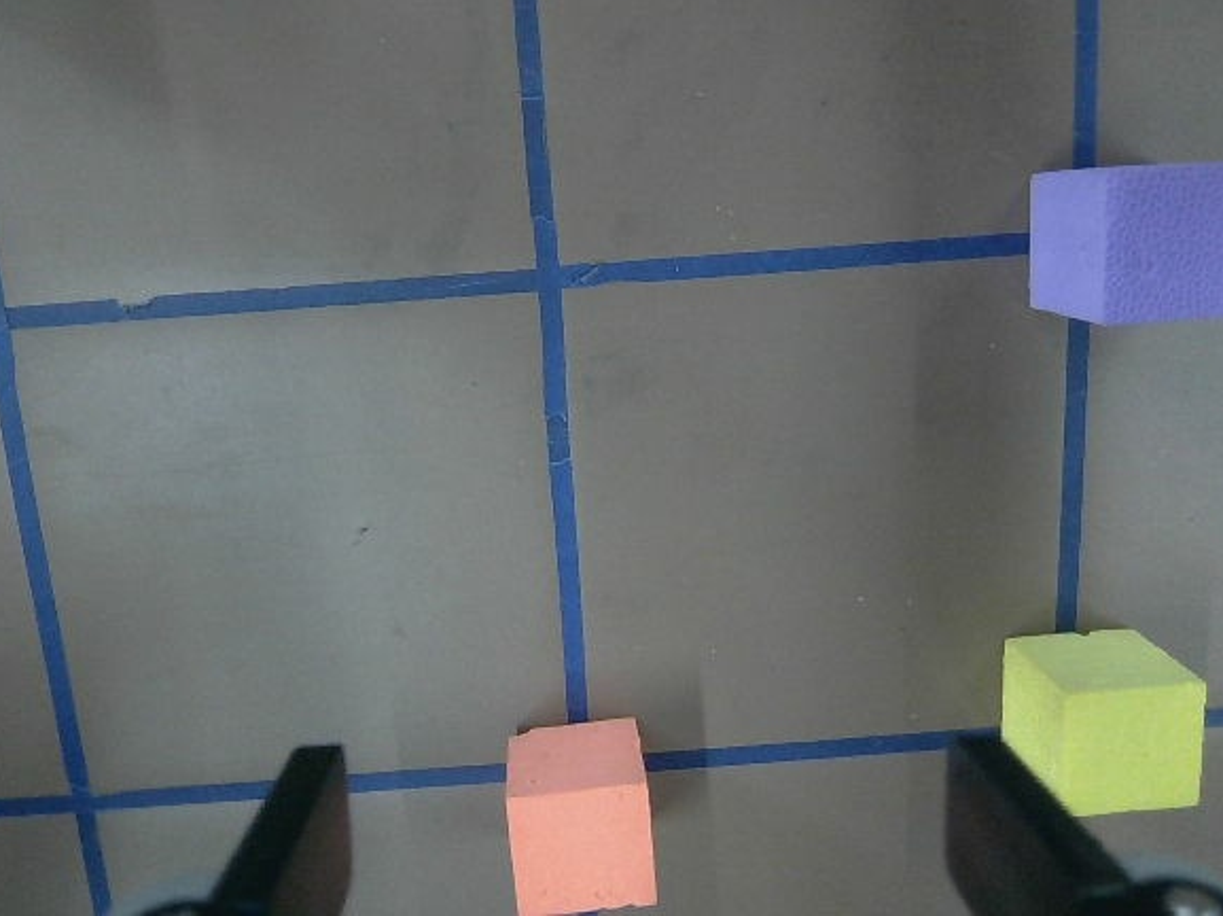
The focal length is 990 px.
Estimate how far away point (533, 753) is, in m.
0.46
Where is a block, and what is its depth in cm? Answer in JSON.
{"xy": [579, 825], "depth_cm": 42.2}
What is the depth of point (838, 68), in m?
0.42
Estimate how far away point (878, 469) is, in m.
0.46
